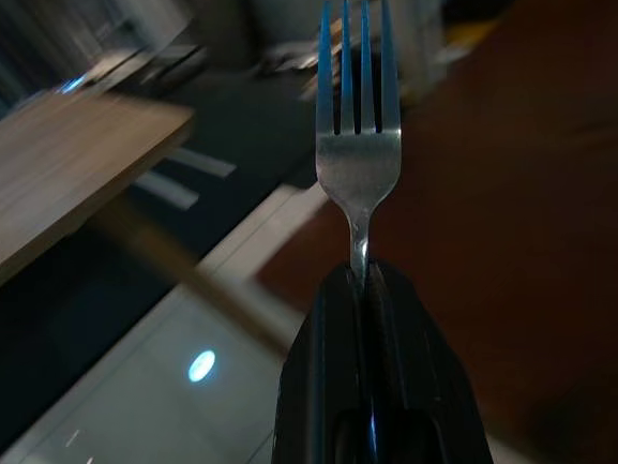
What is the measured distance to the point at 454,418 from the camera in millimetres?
67

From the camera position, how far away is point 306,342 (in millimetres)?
81

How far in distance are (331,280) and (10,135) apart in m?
0.95

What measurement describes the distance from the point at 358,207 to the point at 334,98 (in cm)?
4.9

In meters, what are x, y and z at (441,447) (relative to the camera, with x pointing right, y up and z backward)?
(0.019, -0.031, -0.063)

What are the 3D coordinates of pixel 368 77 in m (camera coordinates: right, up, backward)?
(0.018, 0.046, -0.127)

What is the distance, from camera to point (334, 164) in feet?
0.39

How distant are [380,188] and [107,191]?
17.23 inches

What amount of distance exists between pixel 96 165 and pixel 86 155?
59mm

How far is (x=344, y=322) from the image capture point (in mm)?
82

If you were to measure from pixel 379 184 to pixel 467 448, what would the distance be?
0.221ft

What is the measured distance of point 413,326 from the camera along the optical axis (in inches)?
3.16

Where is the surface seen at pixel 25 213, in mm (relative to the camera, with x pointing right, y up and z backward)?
(-331, 21, -505)

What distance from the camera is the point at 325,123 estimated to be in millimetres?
126

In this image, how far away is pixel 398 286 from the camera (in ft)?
0.30

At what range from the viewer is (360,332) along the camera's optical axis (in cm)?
8.3

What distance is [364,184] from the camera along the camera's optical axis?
4.57 inches

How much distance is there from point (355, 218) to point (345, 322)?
0.04m
